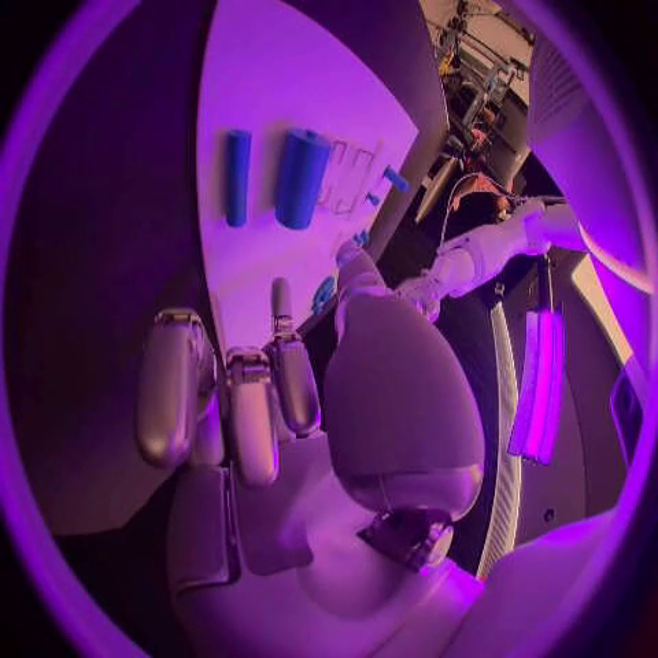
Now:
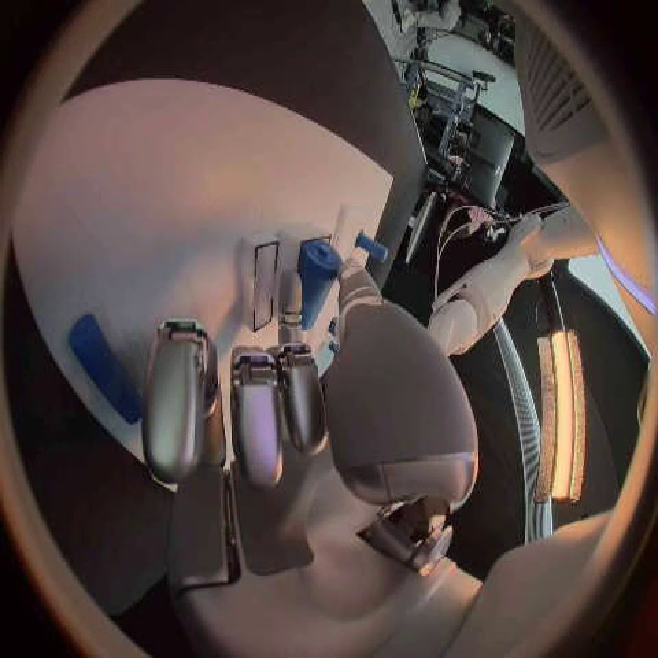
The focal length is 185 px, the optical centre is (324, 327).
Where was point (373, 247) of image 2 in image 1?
[397, 179]
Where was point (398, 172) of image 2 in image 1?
[422, 128]
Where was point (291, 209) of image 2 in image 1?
[350, 129]
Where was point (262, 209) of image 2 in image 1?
[336, 122]
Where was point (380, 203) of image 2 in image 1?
[404, 149]
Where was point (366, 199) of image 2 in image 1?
[395, 141]
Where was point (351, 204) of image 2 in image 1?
[384, 142]
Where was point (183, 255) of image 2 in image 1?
[292, 130]
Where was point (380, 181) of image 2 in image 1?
[407, 131]
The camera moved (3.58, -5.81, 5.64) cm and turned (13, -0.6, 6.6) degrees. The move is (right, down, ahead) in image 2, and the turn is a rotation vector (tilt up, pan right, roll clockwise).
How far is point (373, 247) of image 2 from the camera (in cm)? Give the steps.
Match in image 1: (397, 179)
Lens distortion: too large to triangulate
Depth ≈ 22.2 cm
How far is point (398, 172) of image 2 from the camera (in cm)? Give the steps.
Match in image 1: (422, 128)
Lens distortion: too large to triangulate
Depth ≈ 27.4 cm
